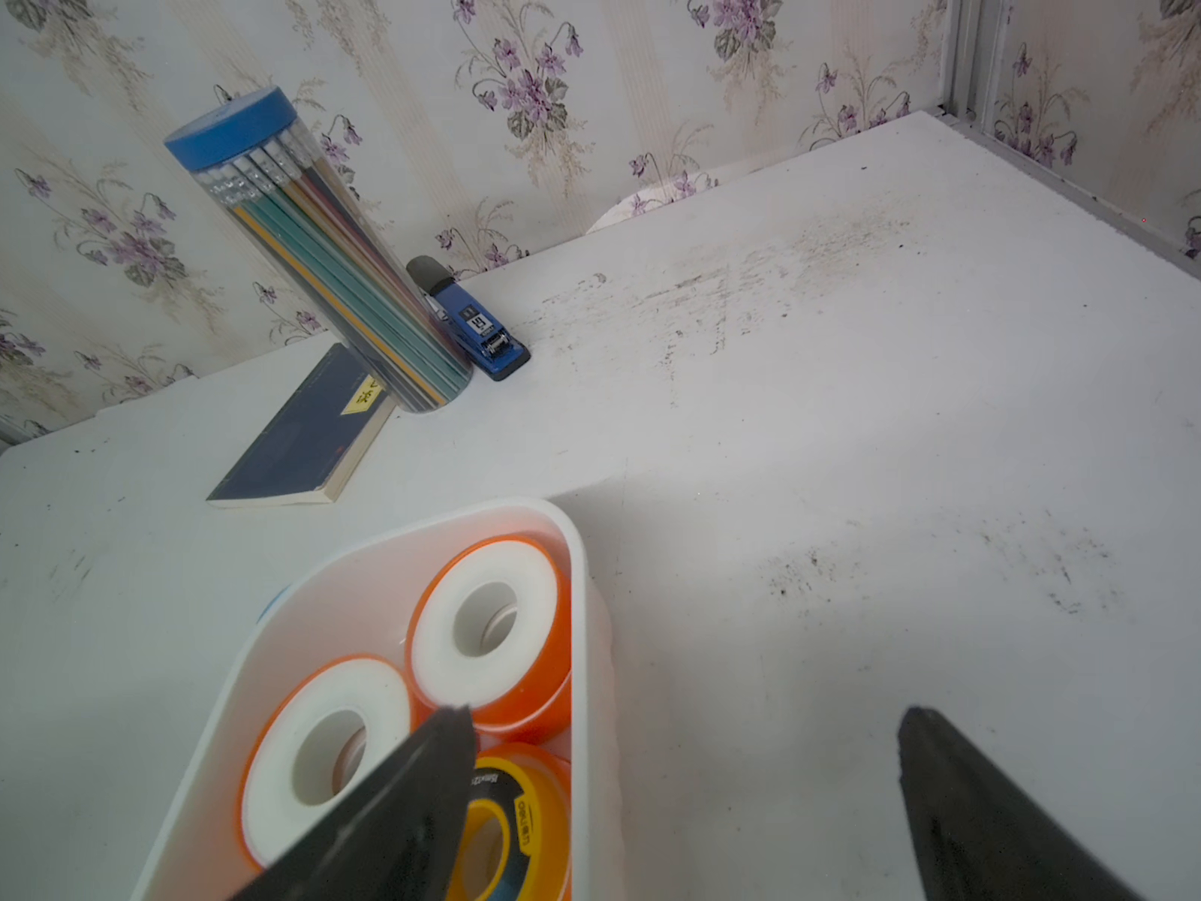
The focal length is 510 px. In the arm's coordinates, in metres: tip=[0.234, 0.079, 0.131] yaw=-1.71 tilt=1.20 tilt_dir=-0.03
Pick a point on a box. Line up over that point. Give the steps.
Box: at (582, 625)
Spot straight below the gripper: (769, 831)
Offset right in the image ≈ -0.054 m
Offset up in the image ≈ 0.053 m
Image right, in the arm's axes = (cos(yaw), sin(yaw)) = (cos(-1.71), sin(-1.71)) = (-0.139, -0.990)
Image up, in the arm's axes = (-sin(yaw), cos(yaw)) = (0.990, -0.139)
Move = offset right * image right + offset up * image up = -0.054 * (-0.139, -0.990) + 0.053 * (0.990, -0.139) = (0.060, 0.046) m
Goal = tip + move = (0.234, 0.079) + (0.060, 0.046) = (0.294, 0.125) m
Length of the move = sqrt(0.060^2 + 0.046^2) = 0.076 m
Lined up before moving (within 0.02 m)? 0.076 >= 0.02, so no
